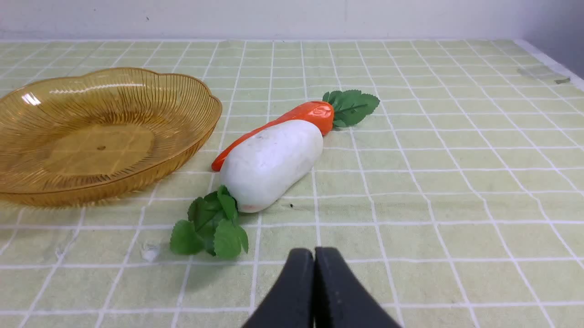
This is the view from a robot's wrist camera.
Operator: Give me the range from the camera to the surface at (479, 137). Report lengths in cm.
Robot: Estimated at 46.0 centimetres.
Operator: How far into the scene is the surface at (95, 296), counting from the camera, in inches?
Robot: It's about 11.0 inches away.
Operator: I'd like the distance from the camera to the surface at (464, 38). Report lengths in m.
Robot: 0.757 metres from the camera.
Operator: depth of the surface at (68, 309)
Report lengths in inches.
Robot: Approximately 10.7 inches.
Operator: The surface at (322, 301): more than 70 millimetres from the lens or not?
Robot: yes
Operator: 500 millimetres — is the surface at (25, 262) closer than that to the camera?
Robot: yes
